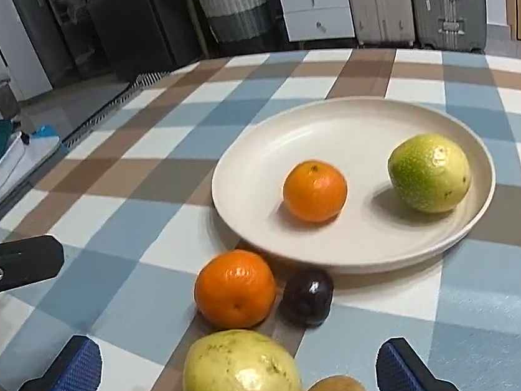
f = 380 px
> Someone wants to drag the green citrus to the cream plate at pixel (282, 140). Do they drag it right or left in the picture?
Left.
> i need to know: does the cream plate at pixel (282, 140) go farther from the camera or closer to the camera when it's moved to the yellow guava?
Closer.
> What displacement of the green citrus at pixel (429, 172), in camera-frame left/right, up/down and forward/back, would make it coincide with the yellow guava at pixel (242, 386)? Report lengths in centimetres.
Left 10.7 cm, then down 9.3 cm, then back 6.1 cm.
